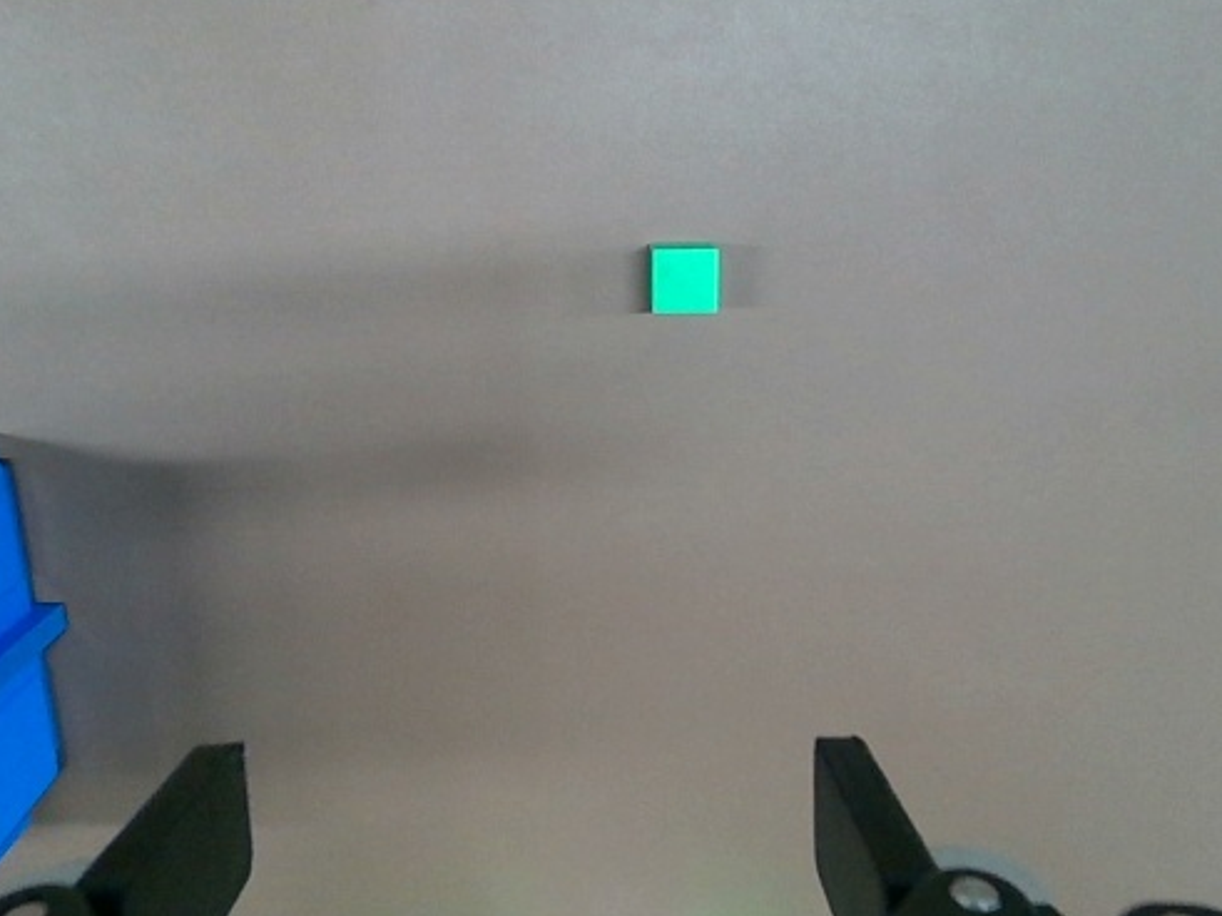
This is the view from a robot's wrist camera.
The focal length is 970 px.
How much distance separates the camera from the green cube? I need it in inches. Format: JSON
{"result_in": 20.4}
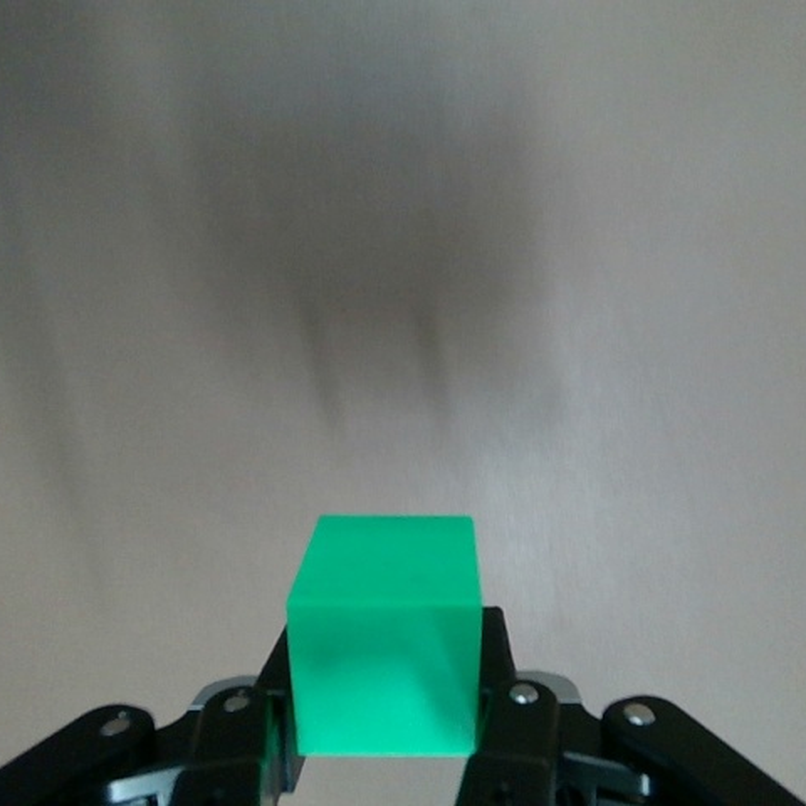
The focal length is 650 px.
How much distance separates the camera from the green cube? I need it in inches. Format: JSON
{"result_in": 4.4}
